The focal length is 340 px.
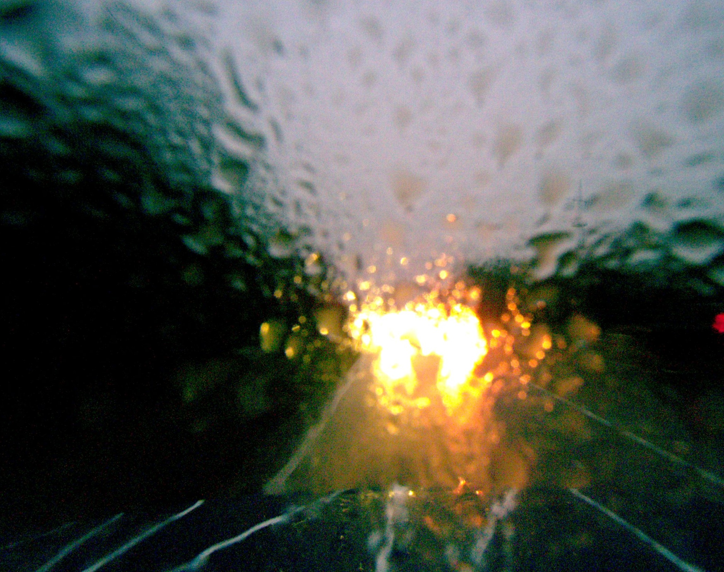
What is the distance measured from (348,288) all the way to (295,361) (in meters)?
26.3

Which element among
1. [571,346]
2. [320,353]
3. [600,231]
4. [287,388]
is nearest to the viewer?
[287,388]

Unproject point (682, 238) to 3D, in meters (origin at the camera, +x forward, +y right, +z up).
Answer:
(23.38, 24.25, 3.65)

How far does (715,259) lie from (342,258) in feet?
213

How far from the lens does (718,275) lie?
17.1 m

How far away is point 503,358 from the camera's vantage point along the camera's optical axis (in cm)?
1050

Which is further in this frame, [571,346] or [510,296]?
[510,296]

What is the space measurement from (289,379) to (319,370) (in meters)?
1.54

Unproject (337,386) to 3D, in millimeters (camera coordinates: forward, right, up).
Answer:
(8371, -607, -2510)

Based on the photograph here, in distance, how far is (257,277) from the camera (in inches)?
756

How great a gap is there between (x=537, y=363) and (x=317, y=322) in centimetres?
2075

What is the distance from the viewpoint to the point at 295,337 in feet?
73.2

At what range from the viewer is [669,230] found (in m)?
22.6

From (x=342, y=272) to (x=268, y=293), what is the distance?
6352 centimetres

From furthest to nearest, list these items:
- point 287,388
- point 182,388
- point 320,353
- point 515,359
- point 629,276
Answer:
1. point 629,276
2. point 320,353
3. point 515,359
4. point 182,388
5. point 287,388

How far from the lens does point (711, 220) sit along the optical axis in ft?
69.0

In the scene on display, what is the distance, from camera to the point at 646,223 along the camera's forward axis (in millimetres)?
50517

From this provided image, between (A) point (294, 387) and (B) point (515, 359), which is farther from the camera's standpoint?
(B) point (515, 359)

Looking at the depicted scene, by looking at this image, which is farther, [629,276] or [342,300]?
[342,300]

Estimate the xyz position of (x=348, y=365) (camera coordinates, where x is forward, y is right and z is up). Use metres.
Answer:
(12.04, -0.49, -2.85)

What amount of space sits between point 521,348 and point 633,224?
56.3 meters

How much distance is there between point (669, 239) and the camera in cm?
2311

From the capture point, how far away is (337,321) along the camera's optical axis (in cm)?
3510
